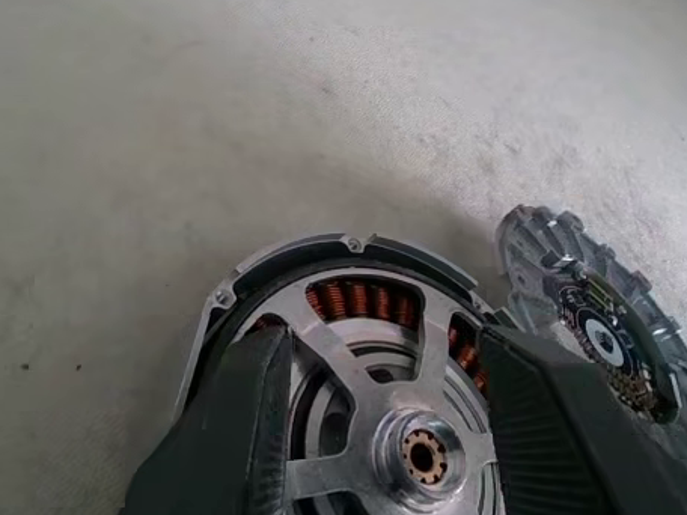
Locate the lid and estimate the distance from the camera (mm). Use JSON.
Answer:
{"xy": [619, 351], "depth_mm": 190}

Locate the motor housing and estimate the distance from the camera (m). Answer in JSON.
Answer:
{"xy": [357, 306], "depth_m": 0.147}

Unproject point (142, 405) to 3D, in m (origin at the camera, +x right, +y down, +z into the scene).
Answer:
(-0.041, 0.030, 0.117)

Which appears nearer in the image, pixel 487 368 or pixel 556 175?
pixel 487 368

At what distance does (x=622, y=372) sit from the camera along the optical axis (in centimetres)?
18.6

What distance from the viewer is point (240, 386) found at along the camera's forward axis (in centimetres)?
8.4

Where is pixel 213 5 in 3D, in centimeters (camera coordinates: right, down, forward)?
(-4.3, -8.4, 19.9)

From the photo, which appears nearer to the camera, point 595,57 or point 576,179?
point 576,179

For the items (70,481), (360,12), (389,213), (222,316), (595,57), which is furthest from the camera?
(595,57)

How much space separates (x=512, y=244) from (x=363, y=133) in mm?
62

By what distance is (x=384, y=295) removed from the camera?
152 mm

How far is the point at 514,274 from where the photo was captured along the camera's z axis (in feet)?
0.619

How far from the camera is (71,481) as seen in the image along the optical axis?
10.3 cm

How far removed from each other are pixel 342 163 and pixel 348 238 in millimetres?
36

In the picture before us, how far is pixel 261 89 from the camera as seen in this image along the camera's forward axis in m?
0.189

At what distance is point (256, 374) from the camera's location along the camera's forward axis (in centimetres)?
8.7

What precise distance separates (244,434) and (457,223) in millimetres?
151

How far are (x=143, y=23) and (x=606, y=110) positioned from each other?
268 millimetres

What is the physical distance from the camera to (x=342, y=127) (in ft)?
0.660
